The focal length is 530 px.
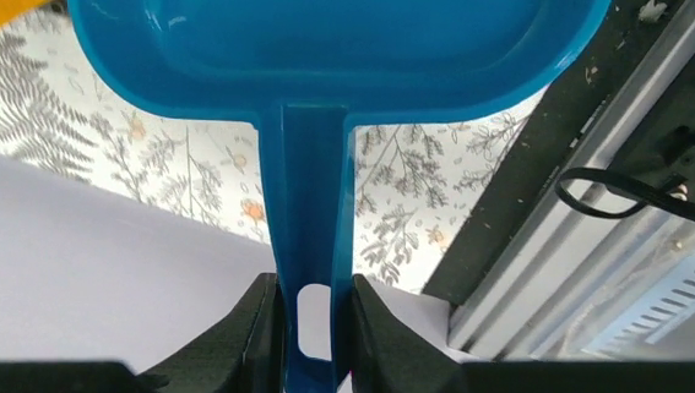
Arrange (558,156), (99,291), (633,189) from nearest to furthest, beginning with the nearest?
(633,189) → (558,156) → (99,291)

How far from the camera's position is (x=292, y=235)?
0.411ft

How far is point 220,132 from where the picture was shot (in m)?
0.354

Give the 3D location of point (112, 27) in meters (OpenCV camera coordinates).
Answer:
(-0.055, -0.040, 0.122)

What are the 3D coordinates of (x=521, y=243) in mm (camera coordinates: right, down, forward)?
(120, 33, 369)

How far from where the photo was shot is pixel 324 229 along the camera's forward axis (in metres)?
0.125

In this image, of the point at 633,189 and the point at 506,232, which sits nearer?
the point at 633,189

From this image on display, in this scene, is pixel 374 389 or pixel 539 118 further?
pixel 539 118

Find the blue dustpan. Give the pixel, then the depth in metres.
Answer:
[342,12], 0.127 metres

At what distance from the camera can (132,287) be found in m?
0.425

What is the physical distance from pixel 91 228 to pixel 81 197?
0.101ft

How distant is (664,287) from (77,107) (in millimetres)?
423

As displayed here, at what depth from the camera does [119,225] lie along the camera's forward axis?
44.9cm

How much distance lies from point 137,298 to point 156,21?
0.339m

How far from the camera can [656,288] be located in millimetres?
362

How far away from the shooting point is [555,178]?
336mm

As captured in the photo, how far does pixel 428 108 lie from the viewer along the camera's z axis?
114 mm

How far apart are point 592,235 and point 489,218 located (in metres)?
0.065
